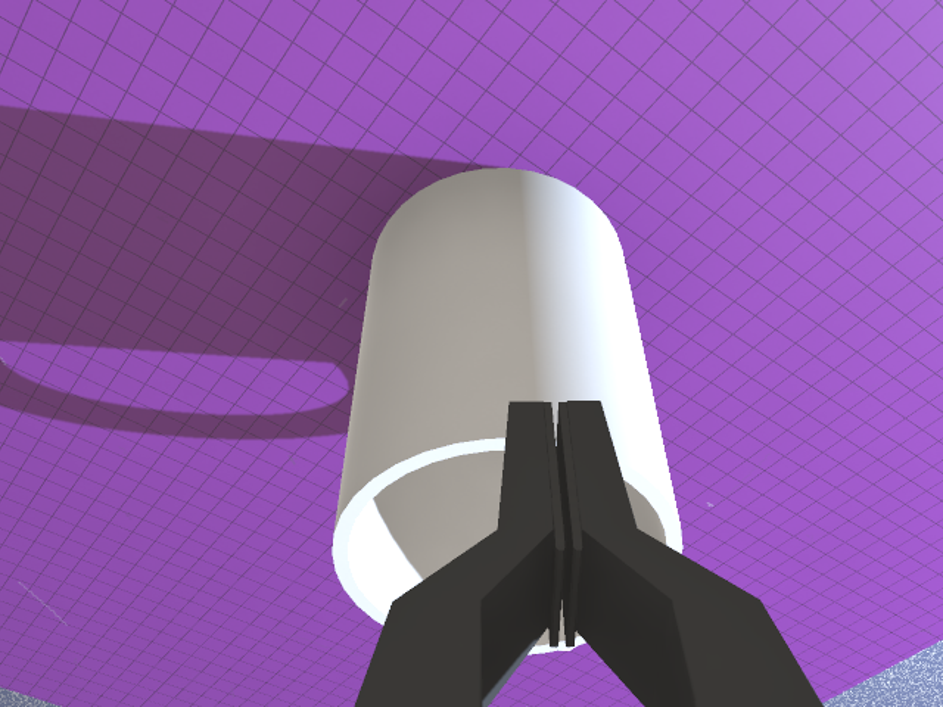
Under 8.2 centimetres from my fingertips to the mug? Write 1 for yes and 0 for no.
1
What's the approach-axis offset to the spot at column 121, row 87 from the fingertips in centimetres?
about 10.9 centimetres
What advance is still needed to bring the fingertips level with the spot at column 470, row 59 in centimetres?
about 10.9 centimetres
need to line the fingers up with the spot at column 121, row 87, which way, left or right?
left
